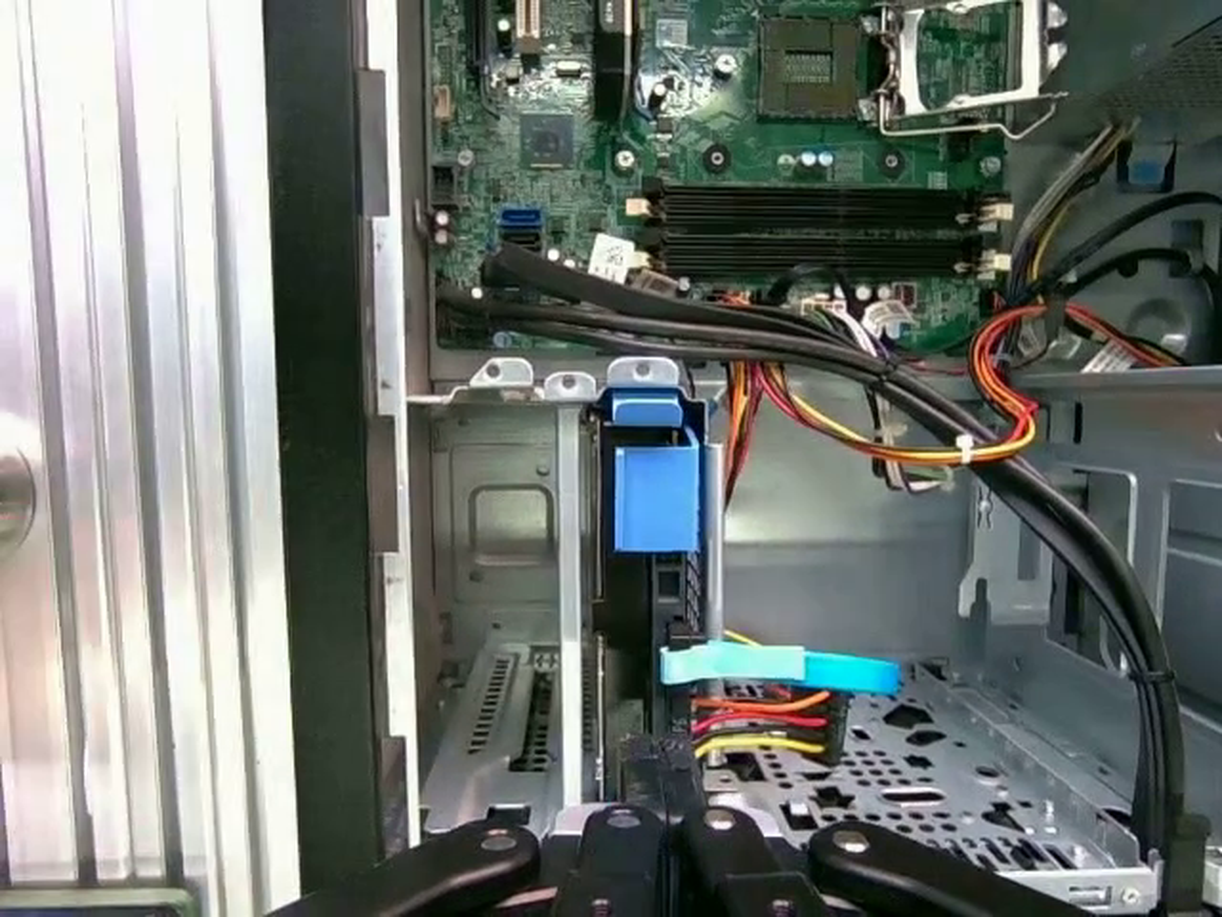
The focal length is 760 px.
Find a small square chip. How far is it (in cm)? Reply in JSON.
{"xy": [808, 56], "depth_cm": 31.5}
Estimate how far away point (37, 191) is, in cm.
32.2
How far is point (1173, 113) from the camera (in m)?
0.298
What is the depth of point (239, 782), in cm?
34.6
